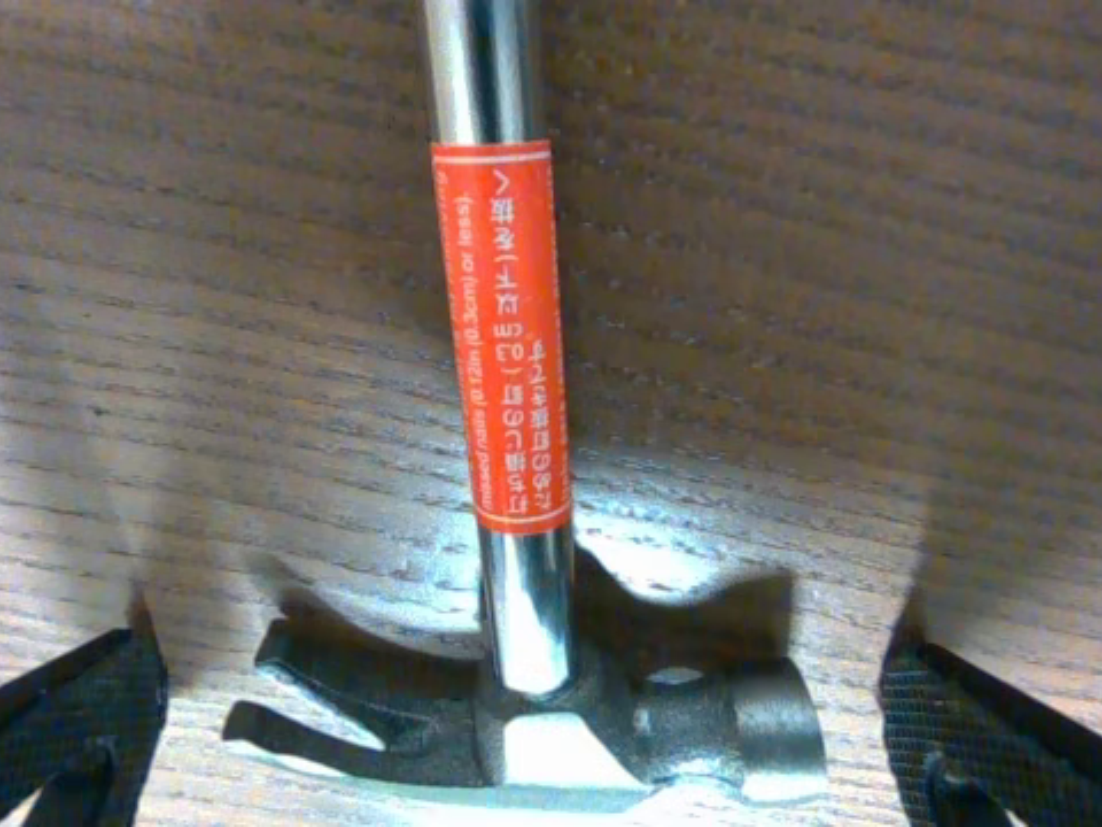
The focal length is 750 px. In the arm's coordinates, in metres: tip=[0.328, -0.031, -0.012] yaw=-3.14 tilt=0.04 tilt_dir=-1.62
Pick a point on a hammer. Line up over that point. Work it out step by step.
Hammer: at (540, 731)
Where the gripper would land: (521, 678)
Error right in the picture ~ 0.002 m
Error up in the picture ~ 0.005 m (measured parallel to the ground, though from here the point appears below the landing spot)
Picture right, in the arm's axes = (cos(yaw), sin(yaw)) = (cos(-3.14), sin(-3.14)) = (-1.000, -0.002)
Picture up, in the arm's axes = (-sin(yaw), cos(yaw)) = (0.002, -1.000)
Move = error right * picture right + error up * picture up = 0.002 * (-1.000, -0.002) + 0.005 * (0.002, -1.000) = (-0.002, -0.005) m
New position = tip + move = (0.328, -0.031) + (-0.002, -0.005) = (0.326, -0.036) m
Length of the move = sqrt((-0.002)**2 + (-0.005)**2) = 0.005 m
Lined up already (within 0.02 m)? 0.005 < 0.02, so yes
